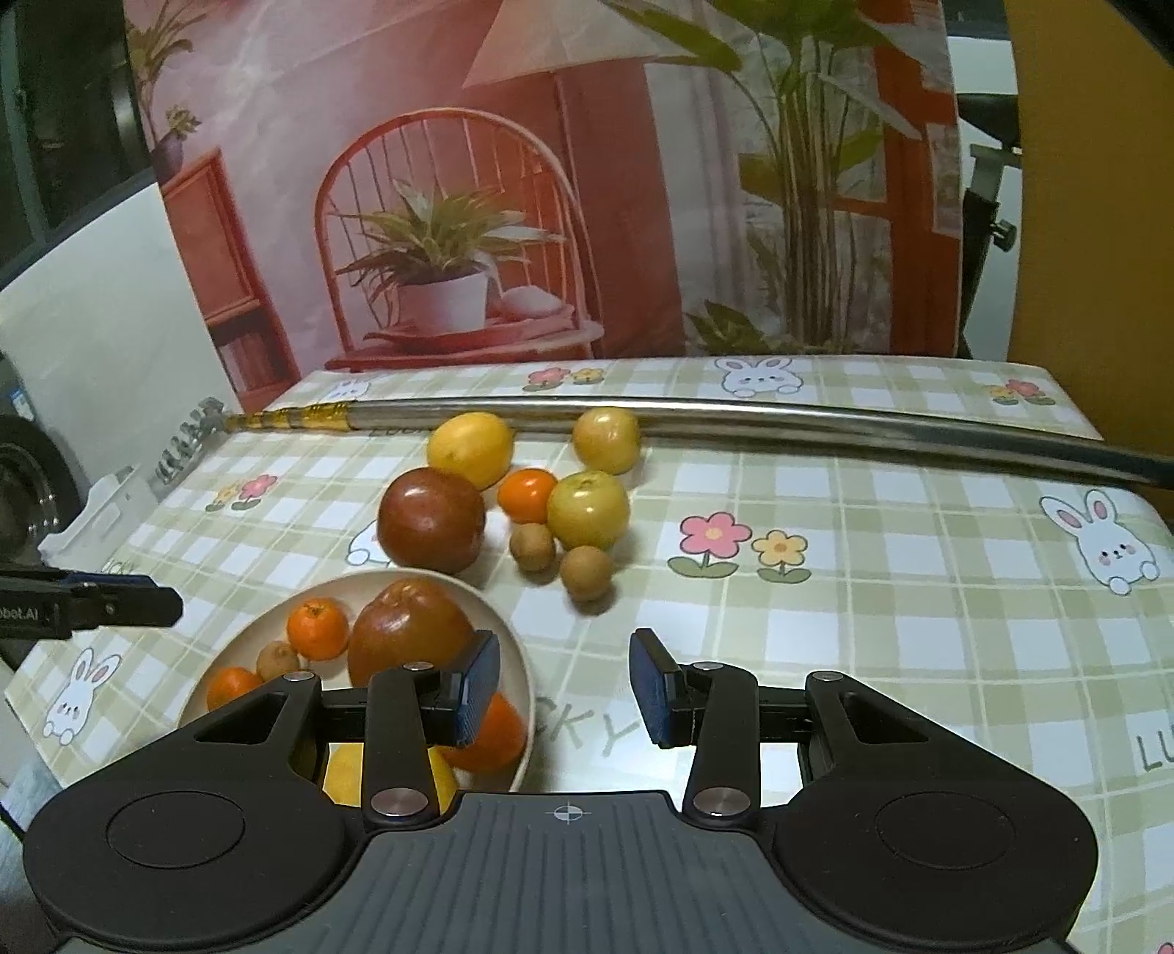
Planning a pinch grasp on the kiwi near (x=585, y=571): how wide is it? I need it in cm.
2.7 cm.
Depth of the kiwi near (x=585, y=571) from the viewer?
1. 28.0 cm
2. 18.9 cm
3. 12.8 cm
1
